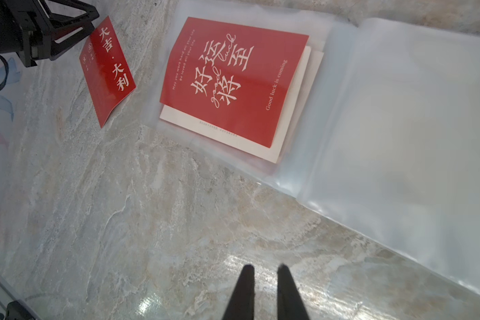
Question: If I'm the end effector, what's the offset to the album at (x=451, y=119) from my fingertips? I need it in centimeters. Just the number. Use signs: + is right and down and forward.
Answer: 12.8, -3.2, 9.1

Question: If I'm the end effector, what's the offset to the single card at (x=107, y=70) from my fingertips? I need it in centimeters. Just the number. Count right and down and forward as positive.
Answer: -28.1, -2.3, 34.0

